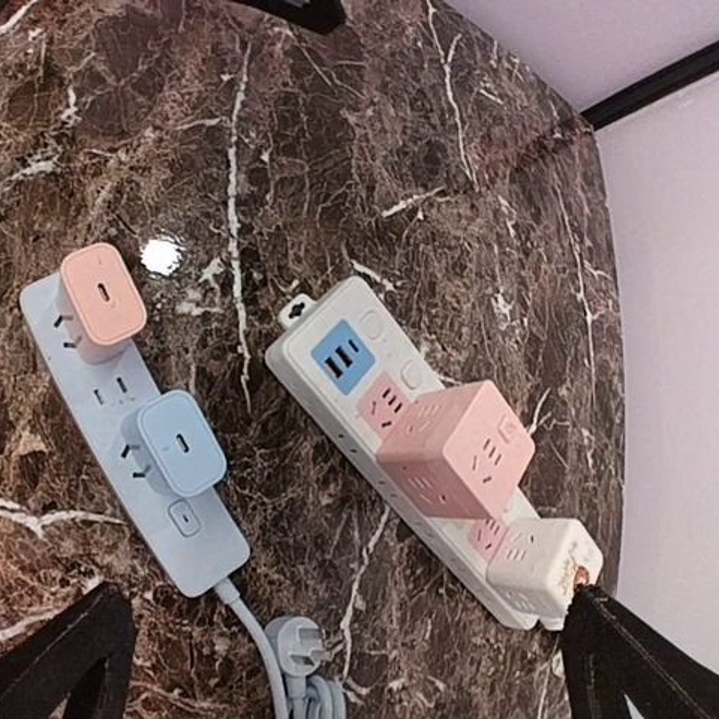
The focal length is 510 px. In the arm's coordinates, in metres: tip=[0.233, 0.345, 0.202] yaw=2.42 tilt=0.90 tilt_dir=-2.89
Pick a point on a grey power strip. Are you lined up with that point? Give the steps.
Grey power strip: at (193, 538)
Where the gripper would land if it went straight down: (153, 542)
Error right in the image ≈ 0.021 m
Error up in the image ≈ 0.002 m
Image right, in the arm's axes = (cos(yaw), sin(yaw)) = (cos(2.42), sin(2.42)) = (-0.751, 0.661)
Image up, in the arm's axes = (-sin(yaw), cos(yaw)) = (-0.661, -0.751)
Move = error right · image right + error up · image up = 0.021 · (-0.751, 0.661) + 0.002 · (-0.661, -0.751) = (-0.017, 0.012) m
Target = tip + move = (0.233, 0.345) + (-0.017, 0.012) = (0.216, 0.357) m
Distance to move = √((-0.017)² + 0.012²) = 0.021 m
Lined up (within 0.02 m)? 0.021 ≥ 0.02, so no
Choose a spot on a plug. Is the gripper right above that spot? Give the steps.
Plug: at (101, 307)
Where the gripper would land if it went straight down: (153, 542)
Error right in the image ≈ -0.039 m
Error up in the image ≈ 0.096 m
Image right, in the arm's axes = (cos(yaw), sin(yaw)) = (cos(2.42), sin(2.42)) = (-0.751, 0.661)
Image up, in the arm's axes = (-sin(yaw), cos(yaw)) = (-0.661, -0.751)
Move = error right · image right + error up · image up = -0.039 · (-0.751, 0.661) + 0.096 · (-0.661, -0.751) = (-0.034, -0.098) m
Target = tip + move = (0.233, 0.345) + (-0.034, -0.098) = (0.199, 0.247) m
Distance to move = √((-0.034)² + (-0.098)²) = 0.104 m
Lined up (within 0.02 m)? 0.104 ≥ 0.02, so no
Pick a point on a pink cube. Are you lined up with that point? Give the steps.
Pink cube: at (457, 456)
Where the gripper would land if it went straight down: (153, 542)
Error right in the image ≈ 0.137 m
Error up in the image ≈ 0.044 m
Image right, in the arm's axes = (cos(yaw), sin(yaw)) = (cos(2.42), sin(2.42)) = (-0.751, 0.661)
Image up, in the arm's axes = (-sin(yaw), cos(yaw)) = (-0.661, -0.751)
Move = error right · image right + error up · image up = 0.137 · (-0.751, 0.661) + 0.044 · (-0.661, -0.751) = (-0.132, 0.058) m
Target = tip + move = (0.233, 0.345) + (-0.132, 0.058) = (0.101, 0.403) m
Distance to move = √((-0.132)² + 0.058²) = 0.144 m
Lined up (within 0.02 m)? 0.144 ≥ 0.02, so no
